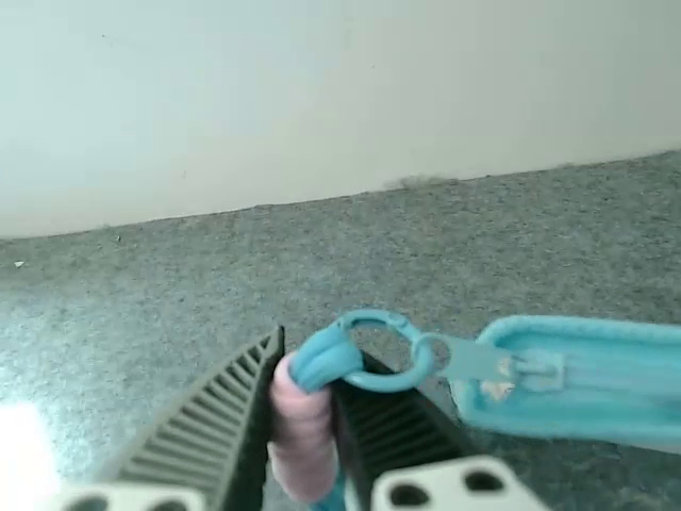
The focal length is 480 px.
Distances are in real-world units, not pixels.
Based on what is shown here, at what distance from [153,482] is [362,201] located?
1.357 ft

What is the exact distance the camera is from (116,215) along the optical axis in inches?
21.57

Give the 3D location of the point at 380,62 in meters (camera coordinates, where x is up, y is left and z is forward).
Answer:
(0.180, -0.038, 0.444)

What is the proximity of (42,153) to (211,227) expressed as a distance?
0.21 meters

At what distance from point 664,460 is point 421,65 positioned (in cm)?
35.4

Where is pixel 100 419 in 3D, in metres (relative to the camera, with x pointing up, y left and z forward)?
(-0.106, 0.156, 0.315)

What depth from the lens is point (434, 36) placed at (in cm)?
42.6

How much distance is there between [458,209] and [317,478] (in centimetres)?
36.7

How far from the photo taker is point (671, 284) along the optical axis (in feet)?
1.12

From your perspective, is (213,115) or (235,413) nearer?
(235,413)

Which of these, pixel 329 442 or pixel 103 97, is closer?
pixel 329 442

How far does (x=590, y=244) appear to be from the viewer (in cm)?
38.5

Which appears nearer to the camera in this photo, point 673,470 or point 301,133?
point 673,470

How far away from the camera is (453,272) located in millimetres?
380

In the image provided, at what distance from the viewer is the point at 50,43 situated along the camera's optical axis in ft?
1.47

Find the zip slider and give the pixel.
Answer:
[500,367]

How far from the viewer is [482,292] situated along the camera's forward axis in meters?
0.36

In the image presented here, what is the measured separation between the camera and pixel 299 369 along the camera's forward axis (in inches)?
4.02
